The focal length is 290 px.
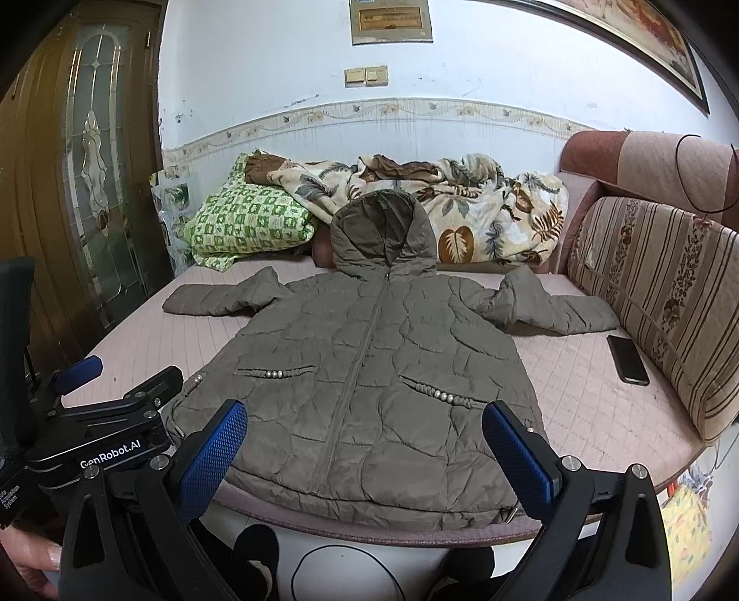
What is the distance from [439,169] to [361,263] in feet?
1.499

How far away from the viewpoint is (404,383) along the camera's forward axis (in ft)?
1.251

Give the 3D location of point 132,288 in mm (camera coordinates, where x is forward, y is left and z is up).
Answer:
(974, 1061, 141)

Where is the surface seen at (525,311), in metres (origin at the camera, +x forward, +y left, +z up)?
(0.479, -0.308, 0.015)

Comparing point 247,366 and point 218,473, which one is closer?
point 218,473

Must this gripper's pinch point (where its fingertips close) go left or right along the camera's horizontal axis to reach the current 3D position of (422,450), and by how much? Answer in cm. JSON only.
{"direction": "right", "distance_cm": 6.3}

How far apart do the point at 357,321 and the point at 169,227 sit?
1.073m

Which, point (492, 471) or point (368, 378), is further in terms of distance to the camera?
point (368, 378)

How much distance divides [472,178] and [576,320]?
617 millimetres

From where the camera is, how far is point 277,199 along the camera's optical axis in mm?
806

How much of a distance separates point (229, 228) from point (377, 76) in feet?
2.692

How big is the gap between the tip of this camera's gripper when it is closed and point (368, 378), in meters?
0.270

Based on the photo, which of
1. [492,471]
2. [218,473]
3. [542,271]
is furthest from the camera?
[542,271]

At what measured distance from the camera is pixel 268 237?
82.5 cm

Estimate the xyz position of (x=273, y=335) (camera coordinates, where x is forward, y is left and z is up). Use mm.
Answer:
(500, 166, -30)

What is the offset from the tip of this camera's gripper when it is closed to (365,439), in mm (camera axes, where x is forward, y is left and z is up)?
(175, 0, -102)

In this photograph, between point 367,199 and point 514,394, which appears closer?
point 514,394

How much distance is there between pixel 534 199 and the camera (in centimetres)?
76.7

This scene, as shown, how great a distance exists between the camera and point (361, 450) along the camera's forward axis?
0.292 meters

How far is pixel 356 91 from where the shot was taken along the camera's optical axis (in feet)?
2.812

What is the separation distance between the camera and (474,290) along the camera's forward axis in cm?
62.6

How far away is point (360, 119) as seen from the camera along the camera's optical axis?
3.008 feet

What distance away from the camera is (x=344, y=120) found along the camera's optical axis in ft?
3.036

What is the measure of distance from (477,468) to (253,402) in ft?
0.968

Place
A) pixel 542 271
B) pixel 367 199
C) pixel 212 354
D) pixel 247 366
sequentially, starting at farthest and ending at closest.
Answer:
pixel 542 271 → pixel 367 199 → pixel 212 354 → pixel 247 366

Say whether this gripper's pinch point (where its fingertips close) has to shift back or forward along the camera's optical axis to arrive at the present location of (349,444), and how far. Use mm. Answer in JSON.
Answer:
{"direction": "forward", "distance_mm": 171}

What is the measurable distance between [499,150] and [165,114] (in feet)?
5.193
